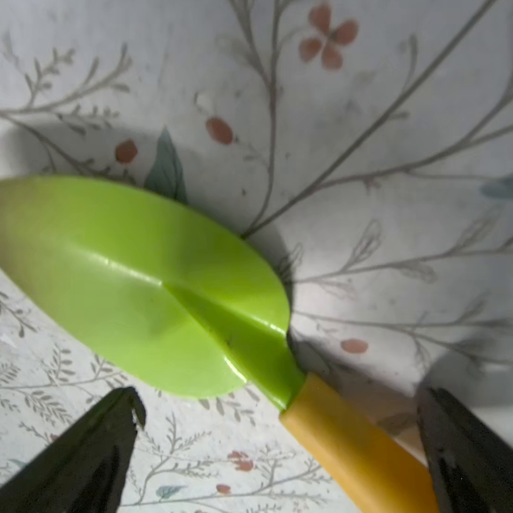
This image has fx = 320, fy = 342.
1. In this photo, which way should my eyes move to go from the wooden handle to the shovel, right or left?
left
2. Suppose a coordinate system puts the wooden handle at a lower x than the shovel. Toward which image side, left or right, does x increase?
left
3. If you scatter-plot the objects' pixel coordinates on matplotlib's default y-up axes without inverting them, which of the wooden handle or the shovel is plotted higher?
the wooden handle
